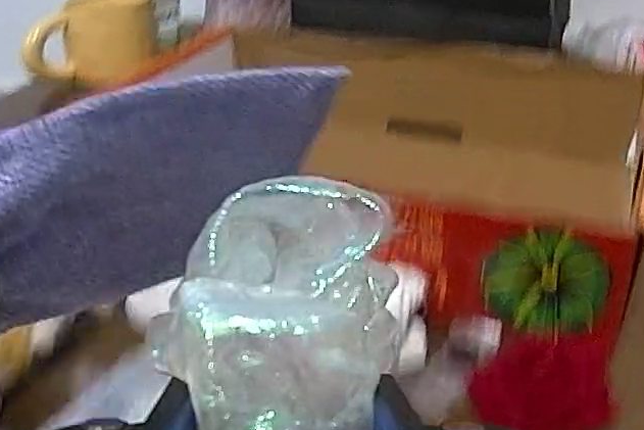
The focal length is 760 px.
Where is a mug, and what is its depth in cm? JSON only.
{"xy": [108, 28], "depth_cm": 70.1}
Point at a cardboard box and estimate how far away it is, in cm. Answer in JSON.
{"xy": [511, 161], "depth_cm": 51.6}
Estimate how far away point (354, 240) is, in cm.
14.3
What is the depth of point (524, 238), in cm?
31.8
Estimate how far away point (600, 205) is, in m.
0.46
